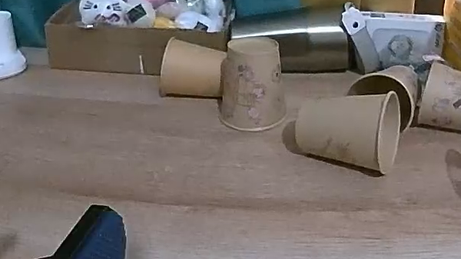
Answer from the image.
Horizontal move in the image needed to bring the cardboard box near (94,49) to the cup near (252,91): right.
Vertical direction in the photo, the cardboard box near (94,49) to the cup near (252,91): down.
